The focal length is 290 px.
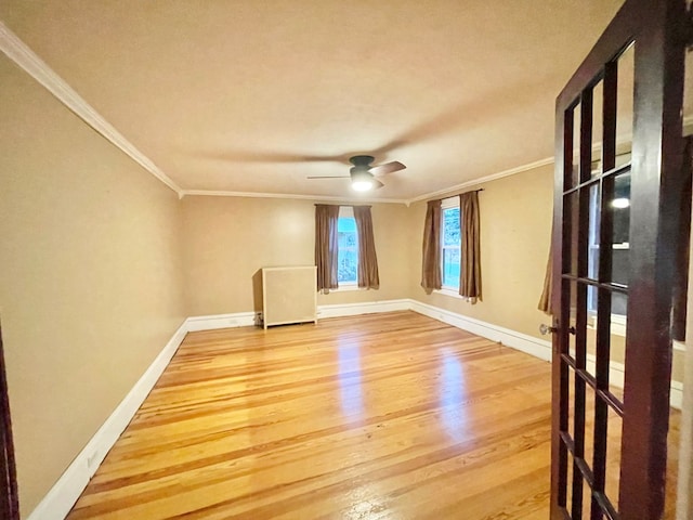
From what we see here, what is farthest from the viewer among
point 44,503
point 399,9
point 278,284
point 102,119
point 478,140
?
point 278,284

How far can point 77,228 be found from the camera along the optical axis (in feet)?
5.44

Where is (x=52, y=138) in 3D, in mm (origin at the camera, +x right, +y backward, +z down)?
(-1511, -1485, -626)

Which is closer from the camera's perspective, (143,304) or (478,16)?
(478,16)

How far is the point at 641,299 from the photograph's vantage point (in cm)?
71

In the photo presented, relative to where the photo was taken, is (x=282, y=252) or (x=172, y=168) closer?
(x=172, y=168)

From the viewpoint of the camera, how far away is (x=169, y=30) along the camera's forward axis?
1171mm

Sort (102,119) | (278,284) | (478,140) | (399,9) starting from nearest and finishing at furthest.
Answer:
1. (399,9)
2. (102,119)
3. (478,140)
4. (278,284)

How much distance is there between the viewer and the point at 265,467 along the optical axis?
1751 millimetres

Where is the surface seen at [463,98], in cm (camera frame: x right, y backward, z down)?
(71, -176, -98)

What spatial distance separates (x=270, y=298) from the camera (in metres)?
4.70

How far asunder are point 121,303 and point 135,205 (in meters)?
0.92

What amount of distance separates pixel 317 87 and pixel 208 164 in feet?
6.36

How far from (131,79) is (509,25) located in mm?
1814

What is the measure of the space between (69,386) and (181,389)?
1327mm

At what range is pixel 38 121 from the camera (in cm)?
139

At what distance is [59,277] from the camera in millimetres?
1483

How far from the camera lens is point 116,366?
80.6 inches

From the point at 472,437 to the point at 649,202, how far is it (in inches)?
75.5

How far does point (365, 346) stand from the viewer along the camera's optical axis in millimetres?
3842

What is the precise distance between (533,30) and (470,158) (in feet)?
6.19

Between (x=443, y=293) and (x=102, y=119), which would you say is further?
(x=443, y=293)

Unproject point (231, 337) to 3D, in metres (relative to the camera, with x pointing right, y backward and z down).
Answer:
(-1.70, -4.26, 1.14)
